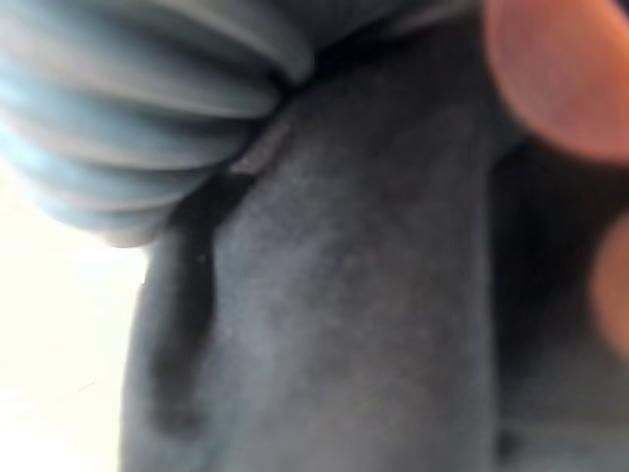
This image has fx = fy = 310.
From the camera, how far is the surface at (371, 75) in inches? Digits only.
2.8
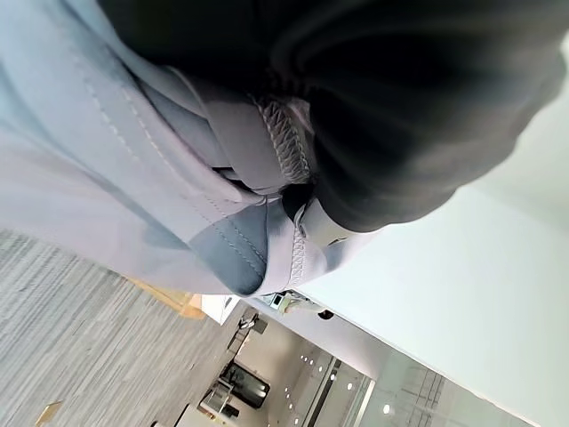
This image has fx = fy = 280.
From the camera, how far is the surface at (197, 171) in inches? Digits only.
3.3
